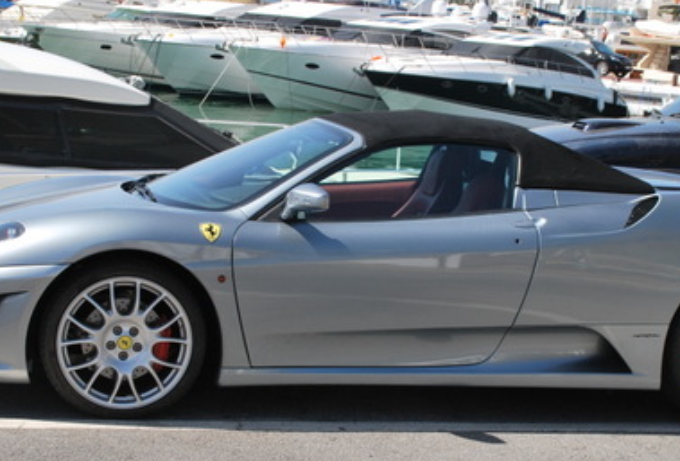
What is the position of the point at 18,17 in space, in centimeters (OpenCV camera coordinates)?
(-1086, -722, 4515)

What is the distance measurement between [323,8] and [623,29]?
21517mm

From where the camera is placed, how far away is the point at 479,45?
36.0 m

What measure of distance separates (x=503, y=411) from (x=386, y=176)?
1253mm

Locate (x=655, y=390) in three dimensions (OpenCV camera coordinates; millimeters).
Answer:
(1515, 766, 6297)

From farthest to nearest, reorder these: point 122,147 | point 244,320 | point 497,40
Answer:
point 497,40 > point 122,147 > point 244,320

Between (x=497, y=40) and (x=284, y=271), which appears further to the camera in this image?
(x=497, y=40)

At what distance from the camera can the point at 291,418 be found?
5.93 m

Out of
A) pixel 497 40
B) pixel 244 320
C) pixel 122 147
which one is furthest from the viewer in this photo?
pixel 497 40

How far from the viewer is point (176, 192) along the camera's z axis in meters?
6.21

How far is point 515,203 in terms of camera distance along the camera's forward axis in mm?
6104

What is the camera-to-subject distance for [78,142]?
940 cm

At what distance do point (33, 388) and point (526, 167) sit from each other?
2516 millimetres

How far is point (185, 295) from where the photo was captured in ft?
18.7

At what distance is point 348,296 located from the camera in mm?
5794

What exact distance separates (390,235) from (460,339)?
57 cm

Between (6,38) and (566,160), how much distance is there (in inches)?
1497

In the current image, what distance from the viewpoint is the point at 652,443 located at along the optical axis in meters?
5.88

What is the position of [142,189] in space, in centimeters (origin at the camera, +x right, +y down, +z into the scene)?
(-95, -20, 638)

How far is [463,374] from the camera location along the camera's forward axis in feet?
19.4

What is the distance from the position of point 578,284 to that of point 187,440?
6.22 ft
